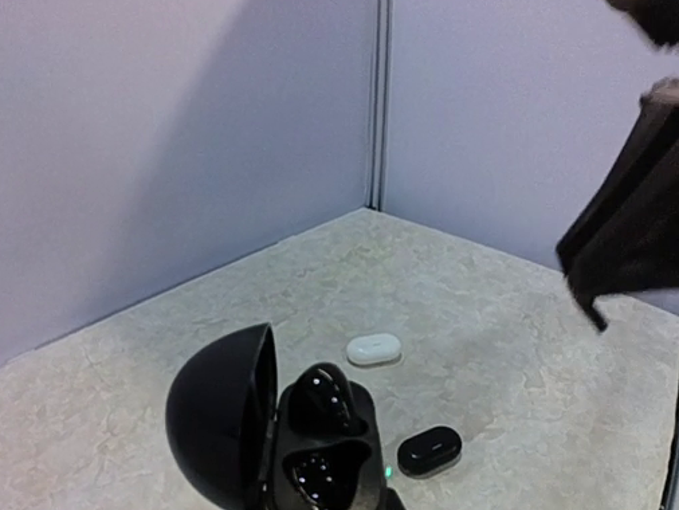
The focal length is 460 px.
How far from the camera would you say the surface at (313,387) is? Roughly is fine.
About 86 mm
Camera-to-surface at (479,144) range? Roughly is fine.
About 867 mm
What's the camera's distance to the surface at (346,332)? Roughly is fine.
About 597 mm
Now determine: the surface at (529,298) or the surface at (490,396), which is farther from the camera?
The surface at (529,298)
